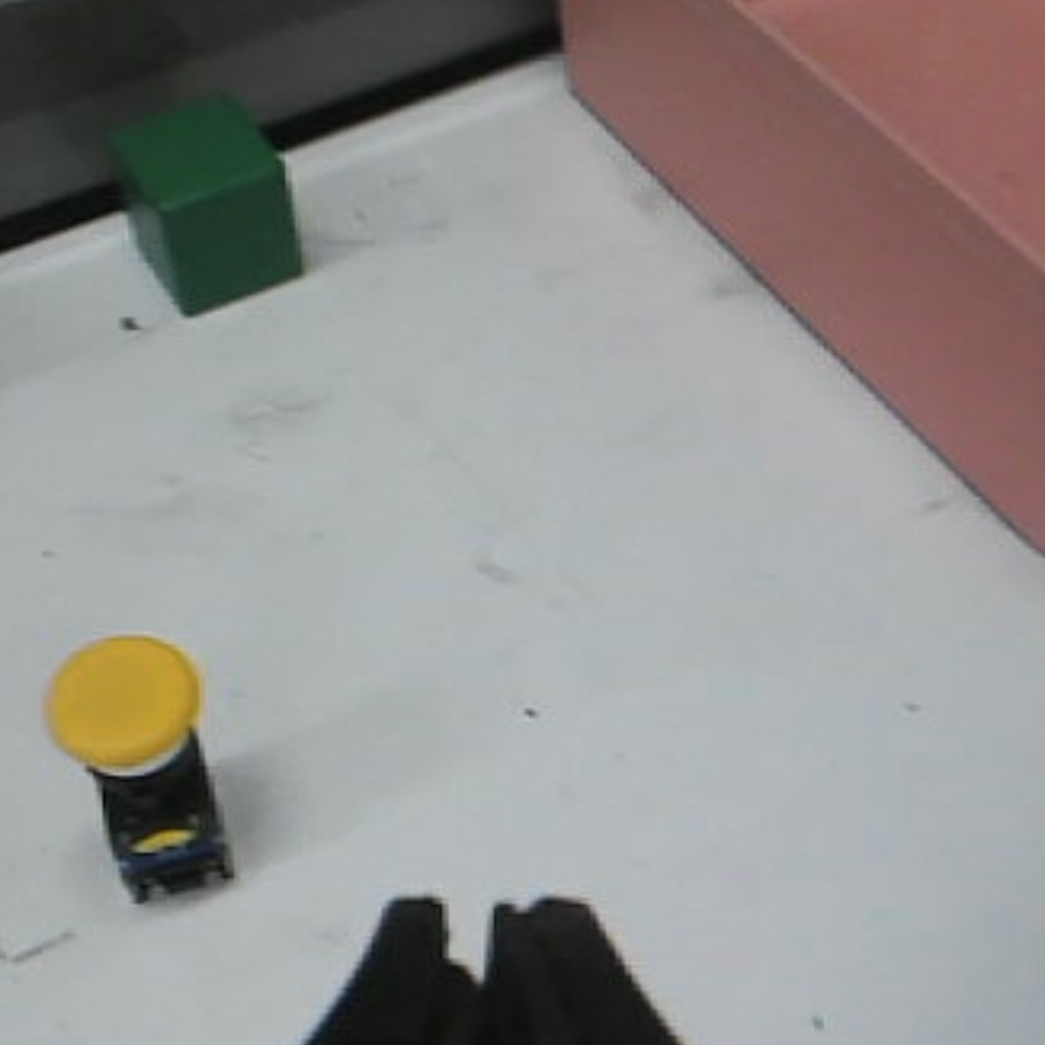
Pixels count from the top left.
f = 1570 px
teleop here, will the green cube seen at (206, 184) fit between the pads at 24 mm open? Yes or no? no
How far back from the lens is the green cube seen at (206, 184) (mm)? Number only. 532
